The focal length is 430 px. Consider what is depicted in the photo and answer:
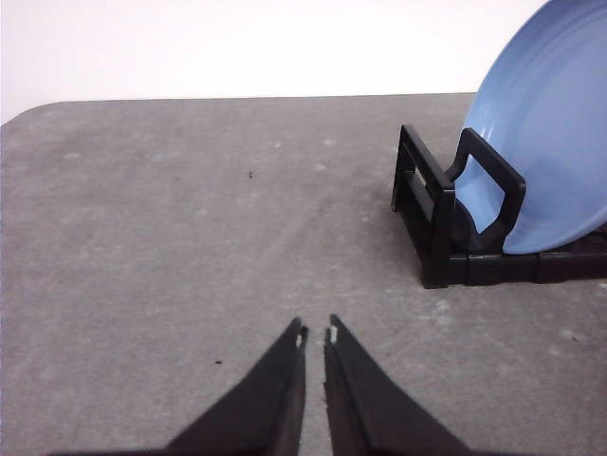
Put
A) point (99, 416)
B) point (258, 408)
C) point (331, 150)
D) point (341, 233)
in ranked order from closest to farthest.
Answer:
point (258, 408) → point (99, 416) → point (341, 233) → point (331, 150)

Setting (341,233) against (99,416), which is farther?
(341,233)

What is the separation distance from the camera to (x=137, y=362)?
25.7 cm

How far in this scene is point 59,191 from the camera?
0.44 m

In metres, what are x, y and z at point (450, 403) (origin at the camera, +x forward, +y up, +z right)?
(0.233, -0.095, 0.072)

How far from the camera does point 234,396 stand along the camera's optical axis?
0.08 metres

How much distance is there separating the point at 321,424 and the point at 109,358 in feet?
0.44

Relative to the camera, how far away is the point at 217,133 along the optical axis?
578 mm

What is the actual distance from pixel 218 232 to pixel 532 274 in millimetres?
251

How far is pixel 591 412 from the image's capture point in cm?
22.8

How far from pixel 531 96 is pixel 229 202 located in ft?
0.93

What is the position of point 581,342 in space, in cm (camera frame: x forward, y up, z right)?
(26.9, -7.1, 16.5)

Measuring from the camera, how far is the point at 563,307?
29.5 cm

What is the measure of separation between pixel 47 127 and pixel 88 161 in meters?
0.16

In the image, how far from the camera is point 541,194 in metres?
0.33

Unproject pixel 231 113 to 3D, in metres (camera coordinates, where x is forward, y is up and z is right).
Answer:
(0.649, 0.171, -0.126)

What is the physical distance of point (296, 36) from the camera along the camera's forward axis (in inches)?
26.22

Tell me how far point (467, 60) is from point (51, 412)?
707 mm

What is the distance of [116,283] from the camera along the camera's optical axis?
318 mm

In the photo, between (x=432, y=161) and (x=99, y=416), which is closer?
(x=99, y=416)

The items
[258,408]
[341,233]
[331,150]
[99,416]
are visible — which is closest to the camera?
[258,408]

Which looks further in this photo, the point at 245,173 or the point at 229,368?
the point at 245,173

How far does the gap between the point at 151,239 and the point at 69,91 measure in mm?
476
